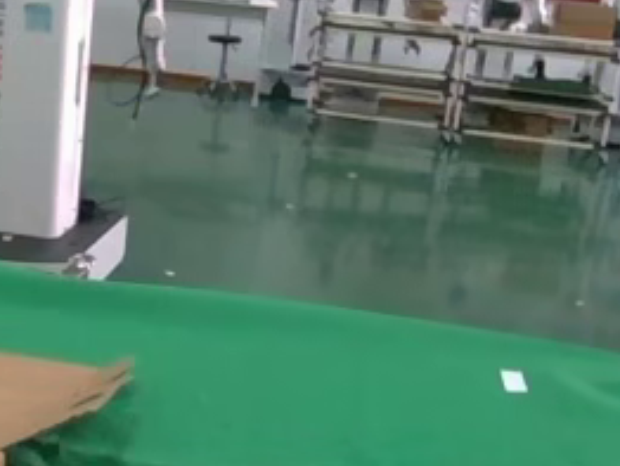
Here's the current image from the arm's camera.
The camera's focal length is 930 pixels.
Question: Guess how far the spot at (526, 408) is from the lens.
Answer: 27 in from the camera.

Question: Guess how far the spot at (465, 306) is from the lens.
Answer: 134 in from the camera.

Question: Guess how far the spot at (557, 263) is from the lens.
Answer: 159 in from the camera.

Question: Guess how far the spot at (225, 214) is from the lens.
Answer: 161 in from the camera.

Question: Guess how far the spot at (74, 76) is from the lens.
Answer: 98 in from the camera.

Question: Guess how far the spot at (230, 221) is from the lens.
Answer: 157 in from the camera.

